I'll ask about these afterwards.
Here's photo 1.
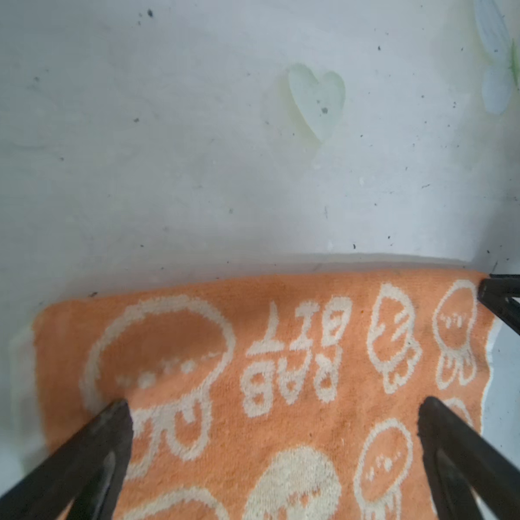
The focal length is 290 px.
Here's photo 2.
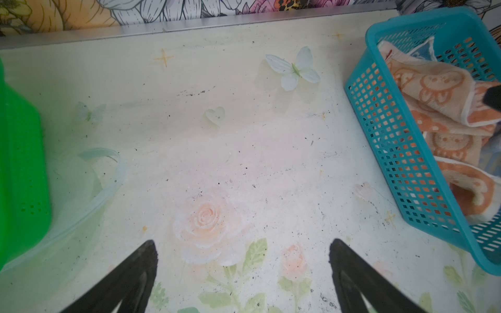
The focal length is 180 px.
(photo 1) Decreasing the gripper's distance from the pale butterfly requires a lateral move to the right.
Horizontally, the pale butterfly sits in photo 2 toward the left.
